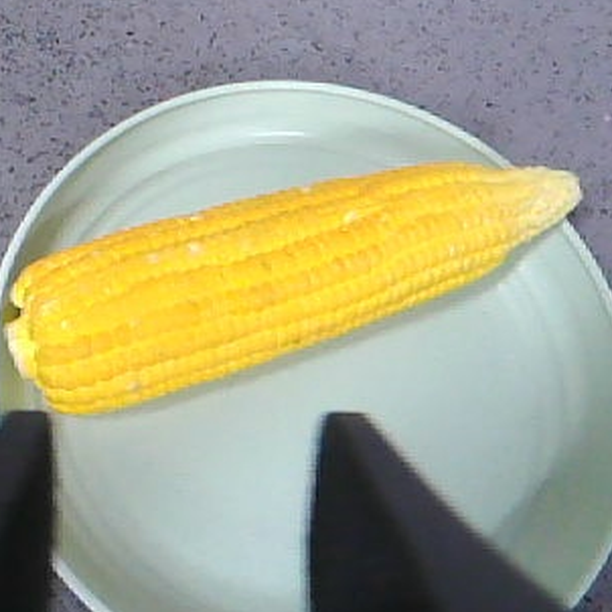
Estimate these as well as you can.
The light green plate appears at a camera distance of 313 mm.
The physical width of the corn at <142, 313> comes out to 44 mm.
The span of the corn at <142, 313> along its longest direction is 178 mm.
